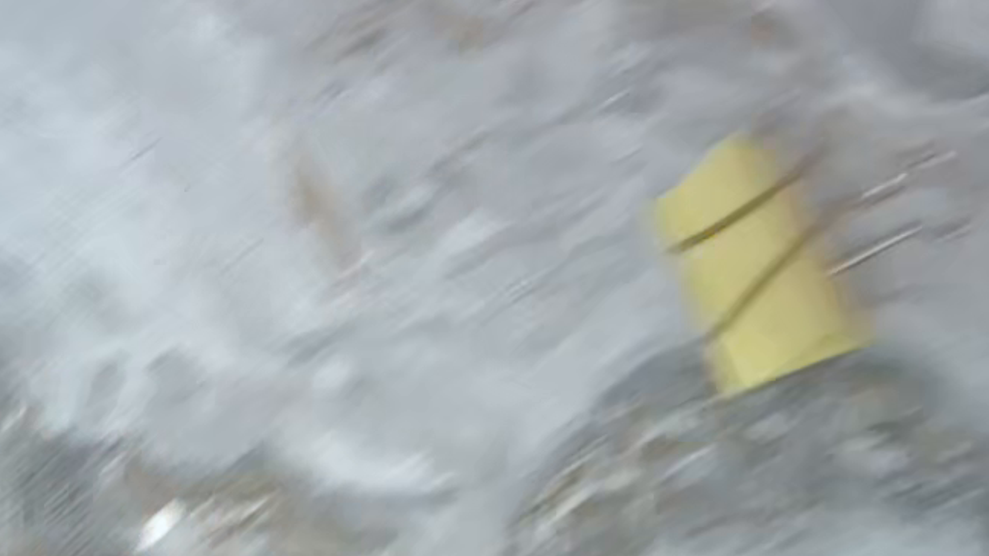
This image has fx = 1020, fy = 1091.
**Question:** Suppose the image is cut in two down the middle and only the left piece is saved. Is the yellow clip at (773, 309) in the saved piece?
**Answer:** no

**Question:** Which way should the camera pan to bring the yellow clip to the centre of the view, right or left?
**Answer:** right

